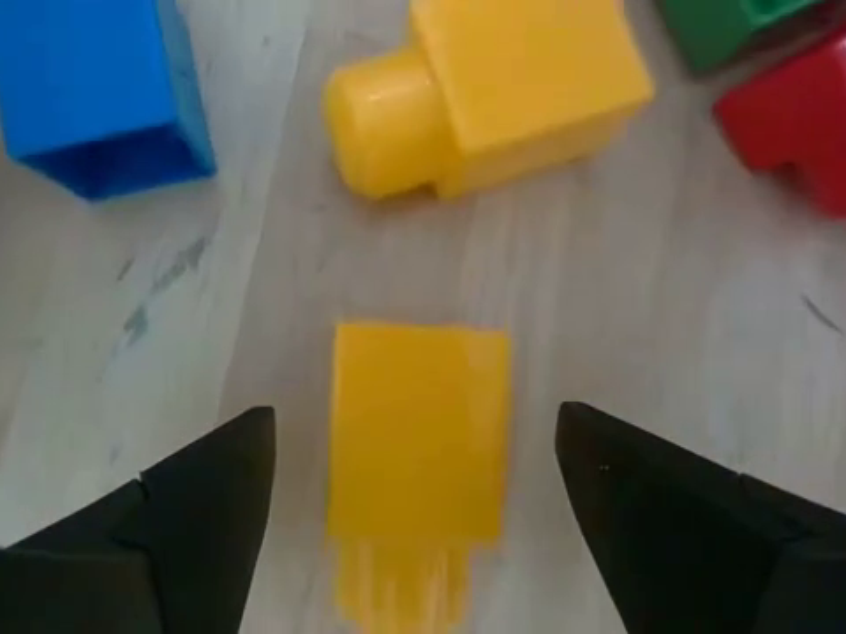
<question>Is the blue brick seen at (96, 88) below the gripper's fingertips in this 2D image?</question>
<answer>No.</answer>
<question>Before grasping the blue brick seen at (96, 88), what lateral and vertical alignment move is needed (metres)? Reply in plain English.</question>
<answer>Move 0.056 m left and 0.060 m up.</answer>
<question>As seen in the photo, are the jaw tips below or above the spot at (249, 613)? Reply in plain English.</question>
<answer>The jaw tips appear above the spot at (249, 613) in the photo.</answer>
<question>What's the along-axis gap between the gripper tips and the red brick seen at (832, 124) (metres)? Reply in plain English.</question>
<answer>It's 0.019 m.</answer>
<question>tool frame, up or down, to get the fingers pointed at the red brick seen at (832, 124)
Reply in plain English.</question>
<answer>The gripper should go up.</answer>
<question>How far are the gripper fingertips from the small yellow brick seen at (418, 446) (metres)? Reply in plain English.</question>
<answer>About 0.014 m.</answer>
